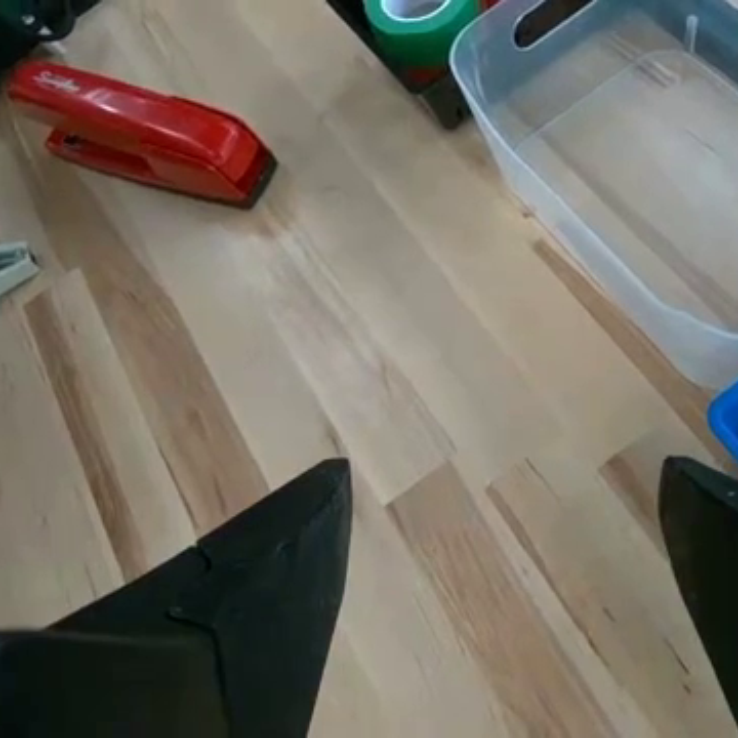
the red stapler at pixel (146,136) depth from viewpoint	0.38 m.
